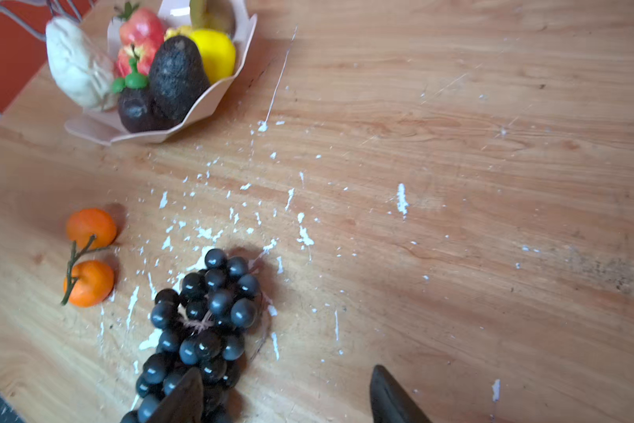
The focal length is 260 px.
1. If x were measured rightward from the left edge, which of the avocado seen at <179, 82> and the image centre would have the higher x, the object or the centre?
the centre
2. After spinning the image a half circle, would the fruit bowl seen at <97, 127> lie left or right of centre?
right
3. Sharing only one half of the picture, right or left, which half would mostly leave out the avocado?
right
